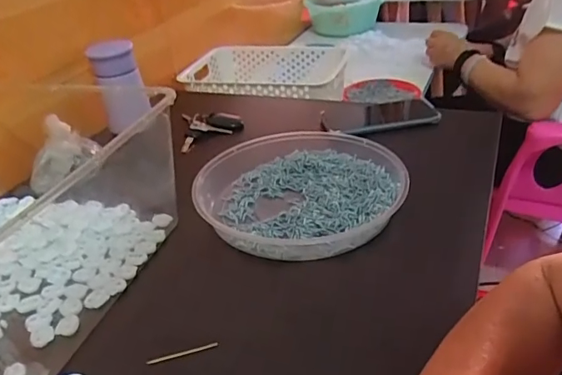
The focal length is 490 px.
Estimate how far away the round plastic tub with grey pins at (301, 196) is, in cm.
54.9
